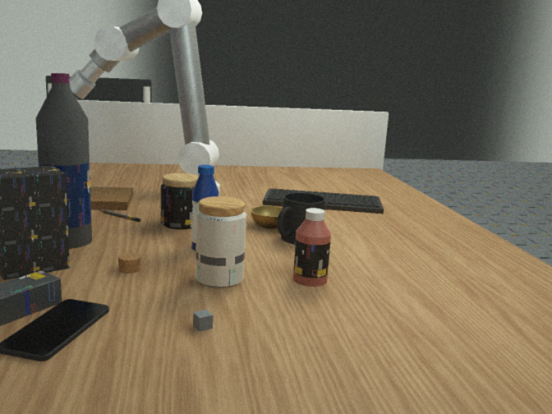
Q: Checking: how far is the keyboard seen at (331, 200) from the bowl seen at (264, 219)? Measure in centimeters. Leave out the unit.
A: 28.4
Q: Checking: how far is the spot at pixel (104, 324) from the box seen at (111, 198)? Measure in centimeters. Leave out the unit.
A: 60.0
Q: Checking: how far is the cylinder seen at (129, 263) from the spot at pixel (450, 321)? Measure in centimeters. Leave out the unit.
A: 51.1
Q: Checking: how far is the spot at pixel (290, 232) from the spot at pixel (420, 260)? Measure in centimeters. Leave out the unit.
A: 25.6
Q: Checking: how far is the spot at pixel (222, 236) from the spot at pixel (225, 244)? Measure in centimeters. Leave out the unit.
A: 1.4
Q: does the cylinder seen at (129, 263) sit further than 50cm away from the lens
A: yes
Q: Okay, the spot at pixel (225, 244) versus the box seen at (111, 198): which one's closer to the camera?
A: spot at pixel (225, 244)
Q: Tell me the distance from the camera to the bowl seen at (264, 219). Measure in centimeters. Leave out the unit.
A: 117.0
